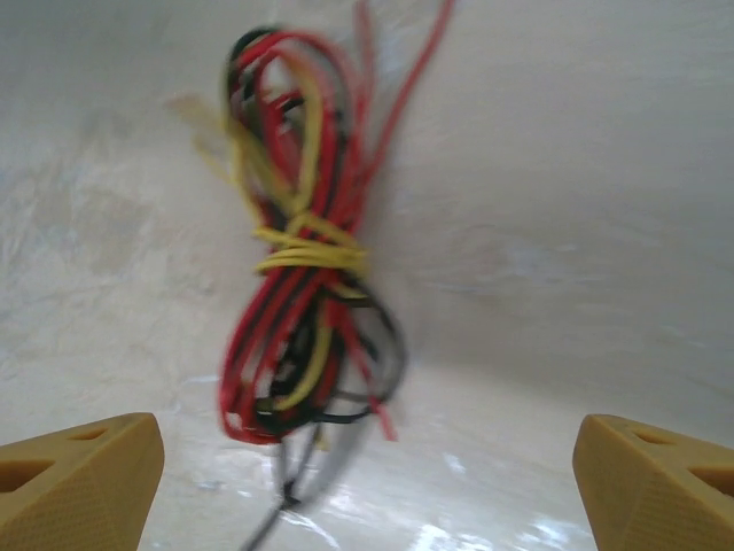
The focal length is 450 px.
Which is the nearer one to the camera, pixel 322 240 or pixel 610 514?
pixel 610 514

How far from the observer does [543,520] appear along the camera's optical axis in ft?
0.560

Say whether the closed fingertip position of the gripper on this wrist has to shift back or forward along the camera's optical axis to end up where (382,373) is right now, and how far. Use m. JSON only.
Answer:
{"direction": "forward", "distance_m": 0.096}

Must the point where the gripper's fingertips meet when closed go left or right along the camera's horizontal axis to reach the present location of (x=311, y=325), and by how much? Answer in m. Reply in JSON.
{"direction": "left", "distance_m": 0.021}

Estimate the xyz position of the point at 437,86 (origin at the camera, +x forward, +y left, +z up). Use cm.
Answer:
(19.8, -3.2, 8.2)

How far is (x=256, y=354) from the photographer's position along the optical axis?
16.5 centimetres

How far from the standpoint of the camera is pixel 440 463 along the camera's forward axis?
181 millimetres

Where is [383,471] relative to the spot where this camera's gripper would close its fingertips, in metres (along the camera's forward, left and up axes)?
(0.092, -0.007, -0.048)

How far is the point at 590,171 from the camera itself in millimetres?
181

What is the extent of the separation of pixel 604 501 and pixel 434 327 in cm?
10.6

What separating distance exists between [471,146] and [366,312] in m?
0.084

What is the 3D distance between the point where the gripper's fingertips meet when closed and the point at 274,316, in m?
0.077

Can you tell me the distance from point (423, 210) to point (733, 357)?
12.7 centimetres

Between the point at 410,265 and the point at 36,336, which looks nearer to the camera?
the point at 410,265

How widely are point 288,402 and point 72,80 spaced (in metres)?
0.213

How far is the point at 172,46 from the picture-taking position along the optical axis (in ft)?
0.758

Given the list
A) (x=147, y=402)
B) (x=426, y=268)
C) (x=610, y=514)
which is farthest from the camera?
(x=147, y=402)

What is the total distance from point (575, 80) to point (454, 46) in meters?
0.053

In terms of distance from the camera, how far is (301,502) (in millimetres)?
191

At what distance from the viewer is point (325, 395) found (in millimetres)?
179

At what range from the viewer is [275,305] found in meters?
0.162

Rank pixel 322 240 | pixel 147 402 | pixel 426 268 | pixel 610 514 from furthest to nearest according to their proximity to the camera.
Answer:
pixel 147 402 > pixel 426 268 > pixel 322 240 > pixel 610 514

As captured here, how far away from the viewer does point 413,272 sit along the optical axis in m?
0.192

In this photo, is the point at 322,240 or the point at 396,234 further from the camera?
the point at 396,234

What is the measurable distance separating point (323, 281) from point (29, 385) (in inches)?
6.89

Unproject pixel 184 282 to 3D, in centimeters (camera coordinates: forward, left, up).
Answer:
(21.5, 8.6, -0.5)

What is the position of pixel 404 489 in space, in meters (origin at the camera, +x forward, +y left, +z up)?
(0.183, -0.016, -0.088)
